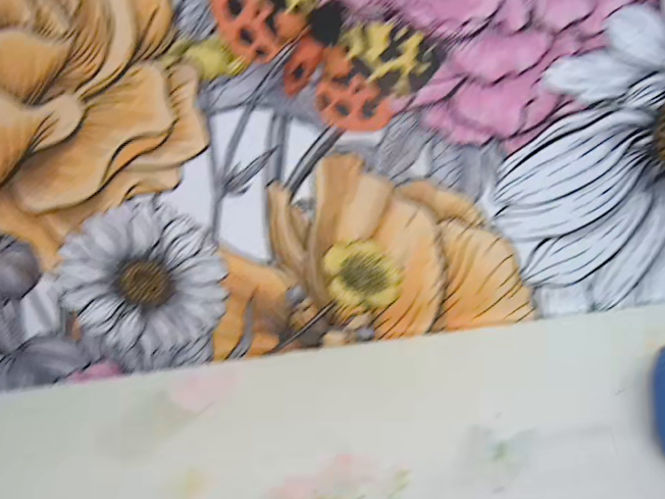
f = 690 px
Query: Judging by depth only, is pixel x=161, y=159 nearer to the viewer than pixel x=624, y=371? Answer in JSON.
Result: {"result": false}
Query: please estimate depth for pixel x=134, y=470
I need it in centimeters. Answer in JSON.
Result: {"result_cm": 45.3}
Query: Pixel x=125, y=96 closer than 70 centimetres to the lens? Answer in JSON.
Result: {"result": true}
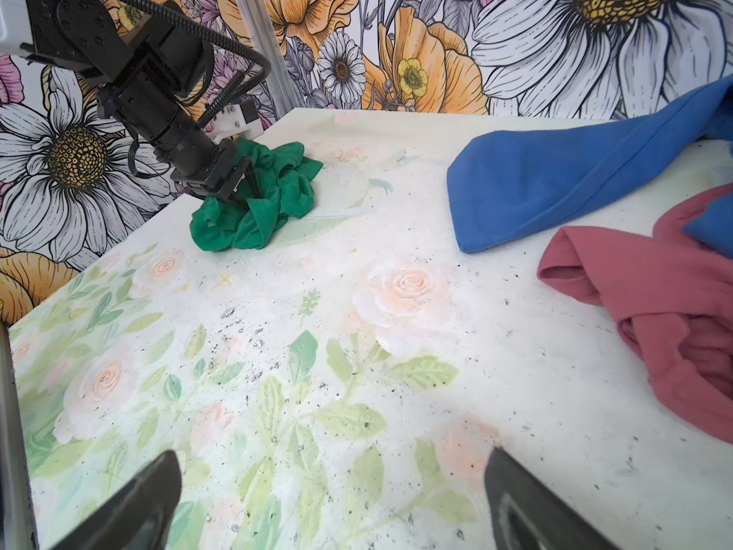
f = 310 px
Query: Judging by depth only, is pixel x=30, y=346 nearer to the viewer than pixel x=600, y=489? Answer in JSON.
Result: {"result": false}
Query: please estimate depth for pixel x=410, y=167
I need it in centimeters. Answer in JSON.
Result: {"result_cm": 46.1}
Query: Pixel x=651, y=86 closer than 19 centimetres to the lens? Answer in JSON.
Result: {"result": false}
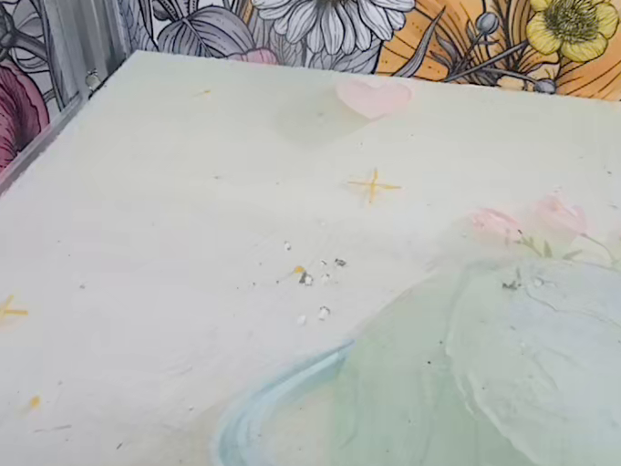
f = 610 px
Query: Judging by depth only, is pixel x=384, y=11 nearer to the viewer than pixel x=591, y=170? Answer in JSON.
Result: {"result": false}
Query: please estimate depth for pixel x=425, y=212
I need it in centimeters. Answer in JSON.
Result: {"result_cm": 32.9}
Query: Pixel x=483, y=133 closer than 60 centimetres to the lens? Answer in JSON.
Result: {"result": true}
